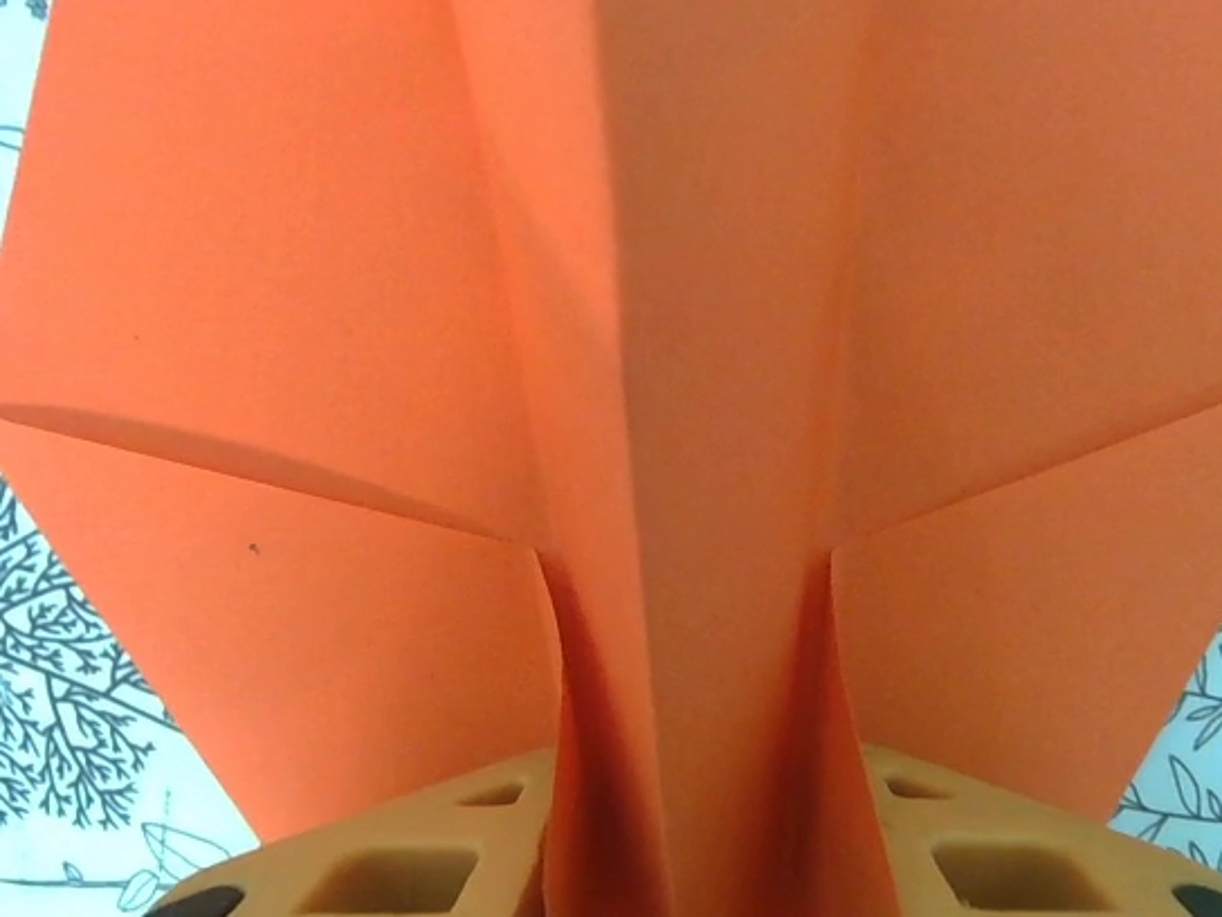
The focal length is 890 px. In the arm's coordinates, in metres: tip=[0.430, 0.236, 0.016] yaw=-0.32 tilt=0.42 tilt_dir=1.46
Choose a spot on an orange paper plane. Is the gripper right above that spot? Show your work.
Orange paper plane: at (697, 338)
Spot straight below the gripper: (704, 793)
Offset right in the image: about 0.002 m
Offset up in the image: about 0.046 m
Image right, in the arm's axes = (cos(yaw), sin(yaw)) = (cos(-0.32), sin(-0.32)) = (0.949, -0.315)
Image up, in the arm's axes = (-sin(yaw), cos(yaw)) = (0.315, 0.949)
Move = offset right * image right + offset up * image up = 0.002 * (0.949, -0.315) + 0.046 * (0.315, 0.949) = (0.016, 0.043) m
New position = tip + move = (0.430, 0.236) + (0.016, 0.043) = (0.446, 0.279) m
Distance to move = sqrt(0.016^2 + 0.043^2) = 0.046 m
Lined up (within 0.02 m)? 0.046 >= 0.02, so no
